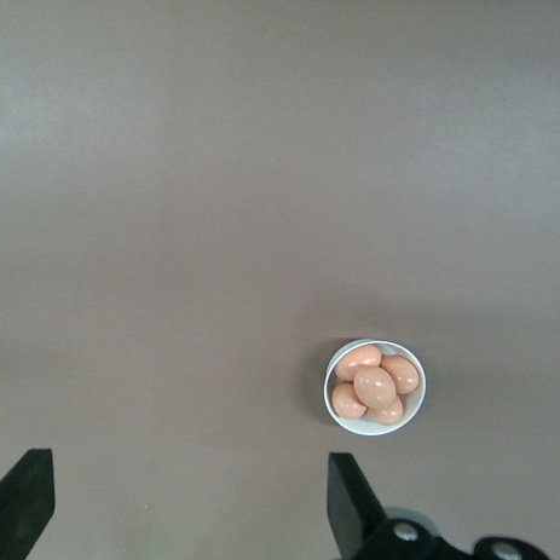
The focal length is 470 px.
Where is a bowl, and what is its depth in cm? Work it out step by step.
Position in the image: (363, 426)
Endpoints: (324, 387), (425, 387)
Size in the image = 425 - 324 = 101 px
Physical size ≈ 11.9 cm
Distance = focal length × physical size / size in the image = 470 × 11.9 / 101 = 55.4 cm
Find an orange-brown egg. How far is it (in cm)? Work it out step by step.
Position in the image: (347, 404)
Endpoints: (337, 386), (355, 417)
Size in the image = √((355 - 337)² + (417 - 386)²) = 36 px
Physical size ≈ 4.1 cm
Distance = focal length × physical size / size in the image = 470 × 4.1 / 36 = 53.5 cm
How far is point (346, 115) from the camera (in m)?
0.527
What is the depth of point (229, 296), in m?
0.574
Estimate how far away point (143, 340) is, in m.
0.587
